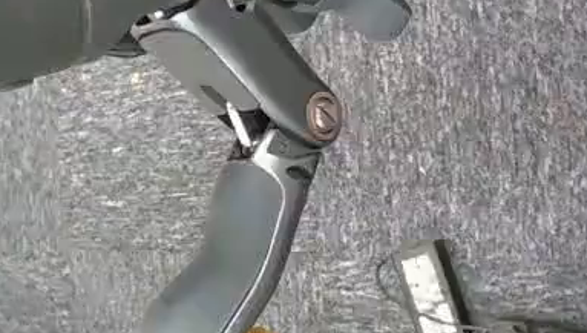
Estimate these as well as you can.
**Question:** Estimate the distance between the camera and pixel (95, 250). (in m) Number only.
**Answer:** 1.049

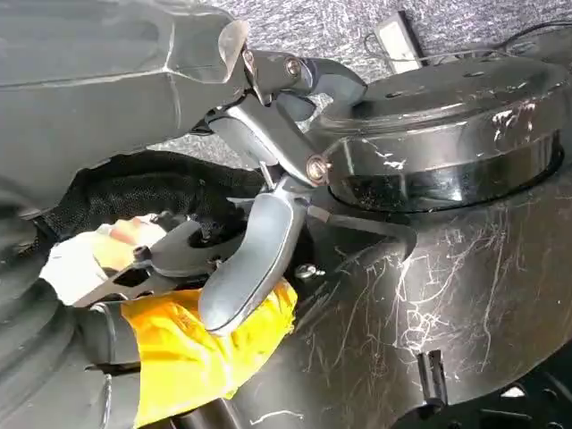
**Question:** Estimate the distance between the camera and pixel (443, 339). (in m) Number only.
**Answer:** 0.153

